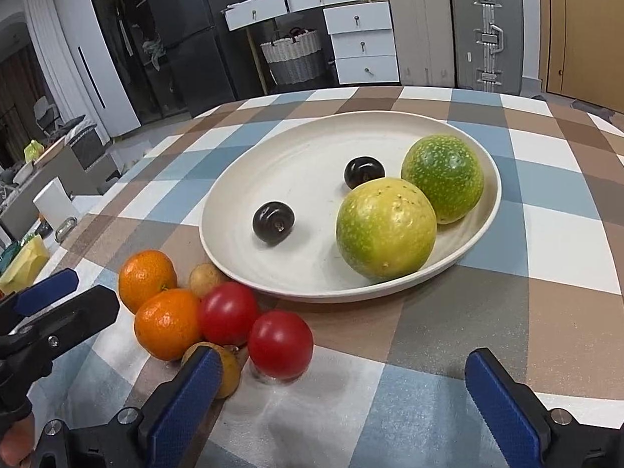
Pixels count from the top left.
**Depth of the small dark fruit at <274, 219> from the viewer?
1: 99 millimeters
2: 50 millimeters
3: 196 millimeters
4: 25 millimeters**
3

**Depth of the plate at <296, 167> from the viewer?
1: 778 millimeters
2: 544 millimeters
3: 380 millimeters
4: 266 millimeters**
4

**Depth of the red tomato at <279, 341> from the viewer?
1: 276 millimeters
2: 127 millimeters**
2

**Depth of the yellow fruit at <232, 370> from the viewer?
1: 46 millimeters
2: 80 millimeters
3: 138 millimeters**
3

